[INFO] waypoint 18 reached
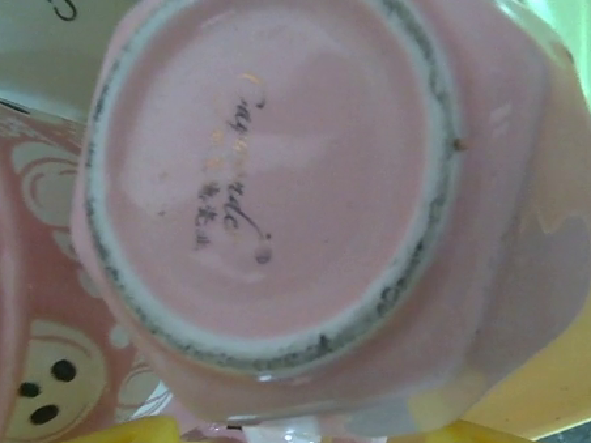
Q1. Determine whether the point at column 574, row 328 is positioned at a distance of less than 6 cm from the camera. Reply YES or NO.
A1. NO

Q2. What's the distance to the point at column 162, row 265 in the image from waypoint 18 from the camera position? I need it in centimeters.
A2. about 6.2 cm

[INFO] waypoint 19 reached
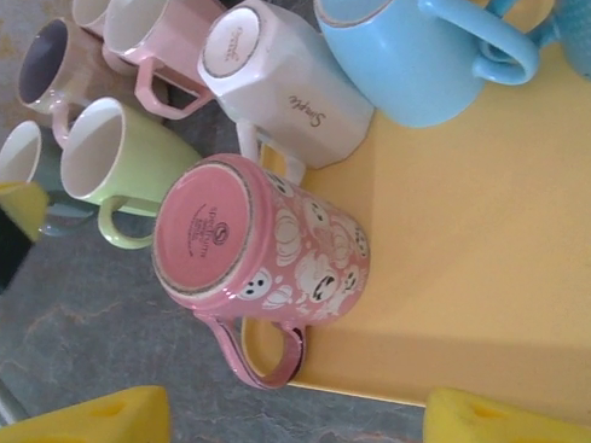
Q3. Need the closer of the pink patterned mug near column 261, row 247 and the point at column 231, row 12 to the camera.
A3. the pink patterned mug near column 261, row 247

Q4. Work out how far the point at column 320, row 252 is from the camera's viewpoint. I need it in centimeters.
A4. about 26.7 cm

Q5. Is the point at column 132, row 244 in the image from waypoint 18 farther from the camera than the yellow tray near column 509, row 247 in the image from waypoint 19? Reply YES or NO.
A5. NO

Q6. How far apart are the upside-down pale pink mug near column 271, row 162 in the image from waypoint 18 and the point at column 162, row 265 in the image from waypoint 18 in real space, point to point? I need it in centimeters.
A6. about 1.8 cm

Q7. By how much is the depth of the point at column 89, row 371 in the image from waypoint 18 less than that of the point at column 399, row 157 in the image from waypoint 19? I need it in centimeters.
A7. 24.3 cm

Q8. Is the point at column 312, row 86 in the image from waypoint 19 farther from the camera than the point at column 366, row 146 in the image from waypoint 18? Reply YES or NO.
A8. YES

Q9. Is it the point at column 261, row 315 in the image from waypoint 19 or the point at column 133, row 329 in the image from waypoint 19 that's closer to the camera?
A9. the point at column 261, row 315 in the image from waypoint 19

